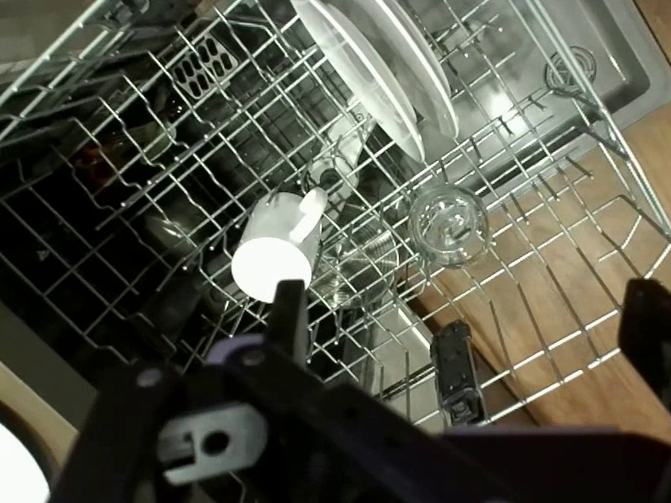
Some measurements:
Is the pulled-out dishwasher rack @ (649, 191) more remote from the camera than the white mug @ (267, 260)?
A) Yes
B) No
B
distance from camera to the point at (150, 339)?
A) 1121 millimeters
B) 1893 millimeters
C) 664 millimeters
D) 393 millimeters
C
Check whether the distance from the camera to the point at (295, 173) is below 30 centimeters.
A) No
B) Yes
A
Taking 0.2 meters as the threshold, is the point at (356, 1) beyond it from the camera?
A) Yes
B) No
A
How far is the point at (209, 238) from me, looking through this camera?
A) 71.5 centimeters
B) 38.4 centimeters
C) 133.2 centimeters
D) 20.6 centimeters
A
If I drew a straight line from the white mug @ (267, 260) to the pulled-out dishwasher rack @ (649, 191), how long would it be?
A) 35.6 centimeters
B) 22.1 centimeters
A
